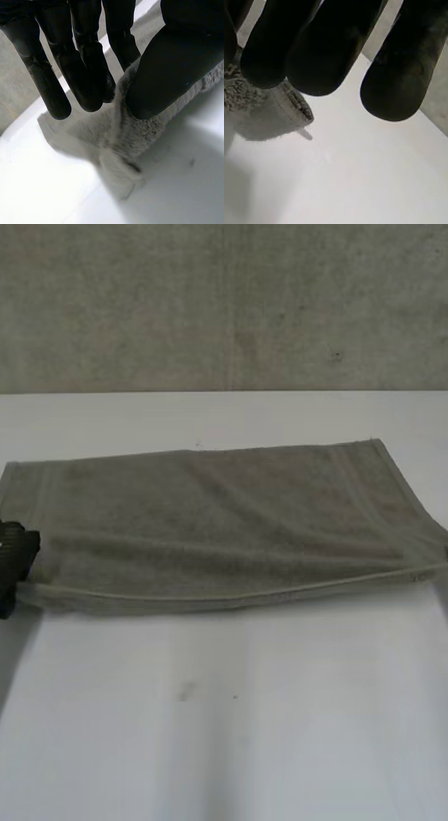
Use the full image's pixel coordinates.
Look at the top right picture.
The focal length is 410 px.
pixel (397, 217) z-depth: 14.5 inches
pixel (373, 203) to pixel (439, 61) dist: 14.5 inches
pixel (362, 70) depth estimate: 24.0 inches
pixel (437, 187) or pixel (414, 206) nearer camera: Pixel (414, 206)
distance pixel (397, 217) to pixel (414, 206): 1.8 inches
